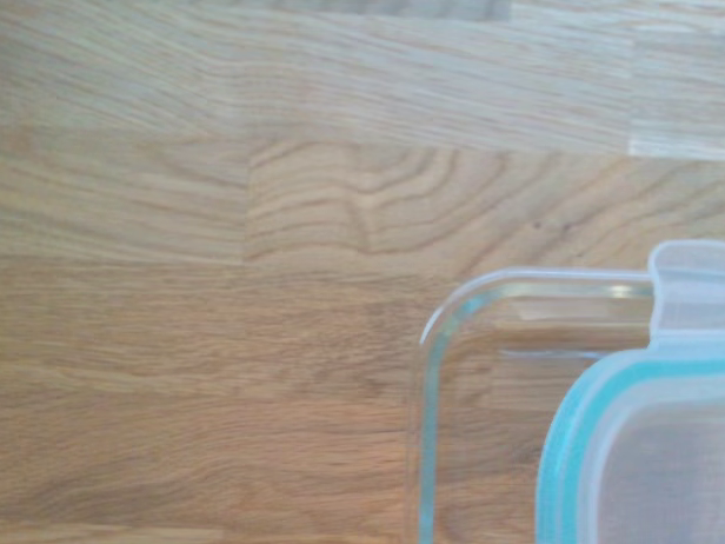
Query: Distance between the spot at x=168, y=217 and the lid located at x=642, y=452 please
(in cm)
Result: roughly 20.7 cm
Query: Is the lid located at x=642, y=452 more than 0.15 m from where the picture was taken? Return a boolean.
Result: True
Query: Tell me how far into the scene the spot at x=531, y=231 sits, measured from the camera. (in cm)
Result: The camera is 28.3 cm from the spot at x=531, y=231.
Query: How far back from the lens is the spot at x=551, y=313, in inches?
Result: I'd estimate 11.0 in.
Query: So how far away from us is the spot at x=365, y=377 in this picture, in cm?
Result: About 27.8 cm from the camera.
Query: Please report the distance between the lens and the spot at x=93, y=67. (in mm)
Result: 285 mm.
